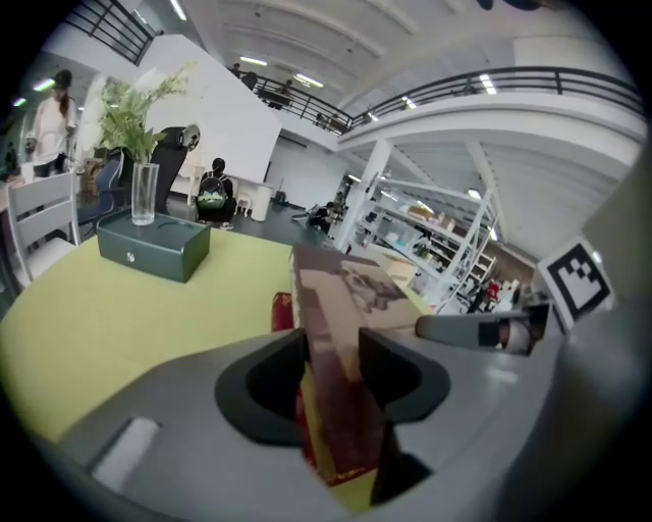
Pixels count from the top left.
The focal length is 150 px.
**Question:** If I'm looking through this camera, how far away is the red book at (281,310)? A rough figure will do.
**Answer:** About 24 centimetres from the camera.

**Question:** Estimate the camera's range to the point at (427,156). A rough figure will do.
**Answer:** It's about 261 centimetres away.

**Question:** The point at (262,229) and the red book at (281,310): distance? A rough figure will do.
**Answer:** About 263 centimetres, straight-line.

